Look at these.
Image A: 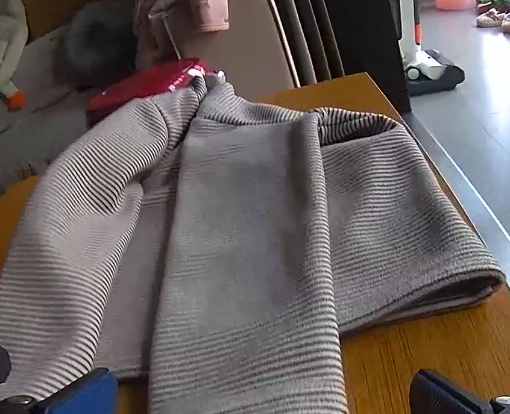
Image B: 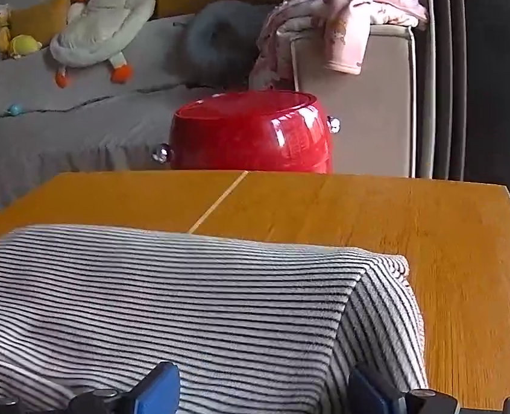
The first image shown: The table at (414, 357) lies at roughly 0.189 m from the camera.
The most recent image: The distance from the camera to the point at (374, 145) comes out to 0.896 m.
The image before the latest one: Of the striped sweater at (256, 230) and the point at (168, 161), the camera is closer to the striped sweater at (256, 230).
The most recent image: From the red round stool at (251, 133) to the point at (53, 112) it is 1.598 m.
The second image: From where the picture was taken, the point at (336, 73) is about 0.854 m away.
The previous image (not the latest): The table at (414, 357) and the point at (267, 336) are 0.070 m apart.
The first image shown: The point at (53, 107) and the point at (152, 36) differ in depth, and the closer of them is the point at (152, 36).
